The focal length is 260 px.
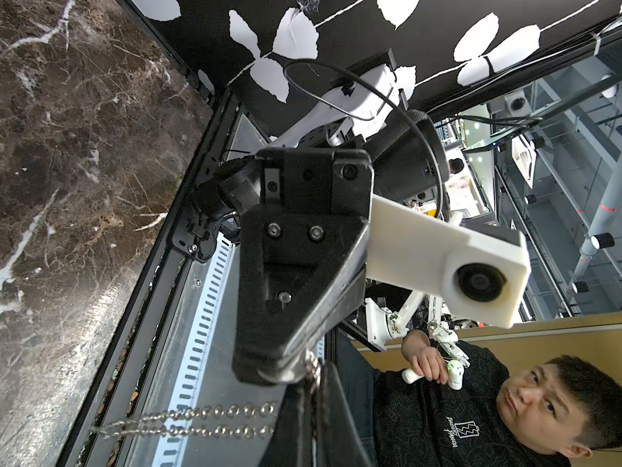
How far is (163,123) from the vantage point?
437 millimetres

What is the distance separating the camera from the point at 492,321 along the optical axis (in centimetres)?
11.3

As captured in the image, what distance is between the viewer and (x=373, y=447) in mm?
835

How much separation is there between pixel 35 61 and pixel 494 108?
0.84 metres

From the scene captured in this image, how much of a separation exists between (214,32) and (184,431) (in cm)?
65.7

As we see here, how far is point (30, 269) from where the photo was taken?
0.26 meters

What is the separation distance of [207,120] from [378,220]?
0.51 metres

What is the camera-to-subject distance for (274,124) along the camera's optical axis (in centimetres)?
70.1

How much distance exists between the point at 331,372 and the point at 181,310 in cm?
36.7

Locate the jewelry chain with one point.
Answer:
(229,411)

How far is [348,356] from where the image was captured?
85.7cm

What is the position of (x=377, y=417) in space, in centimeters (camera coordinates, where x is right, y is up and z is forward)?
(22.0, -56.7, 87.3)

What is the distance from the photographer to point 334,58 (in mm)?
568

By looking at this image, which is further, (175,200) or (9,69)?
(175,200)

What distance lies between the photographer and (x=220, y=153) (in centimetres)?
53.1

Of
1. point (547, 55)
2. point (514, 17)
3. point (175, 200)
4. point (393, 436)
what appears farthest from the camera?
point (393, 436)

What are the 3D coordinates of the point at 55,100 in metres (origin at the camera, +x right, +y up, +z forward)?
(-0.307, 0.150, 0.313)

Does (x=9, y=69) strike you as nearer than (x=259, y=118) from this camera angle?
Yes
